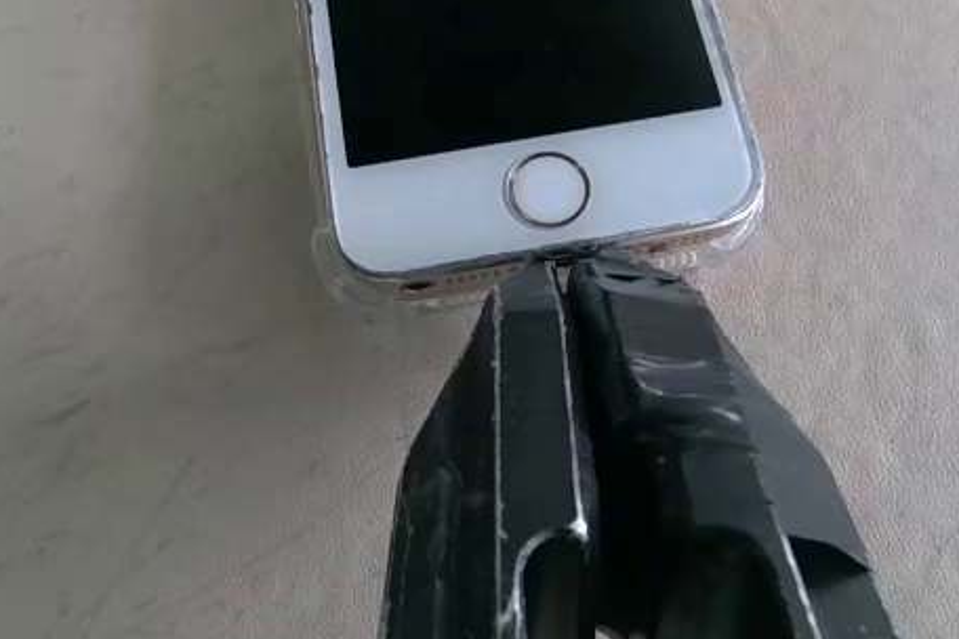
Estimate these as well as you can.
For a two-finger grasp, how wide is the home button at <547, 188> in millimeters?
Just about 11 mm.
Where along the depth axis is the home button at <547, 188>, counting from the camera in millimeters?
Depth: 108 mm.
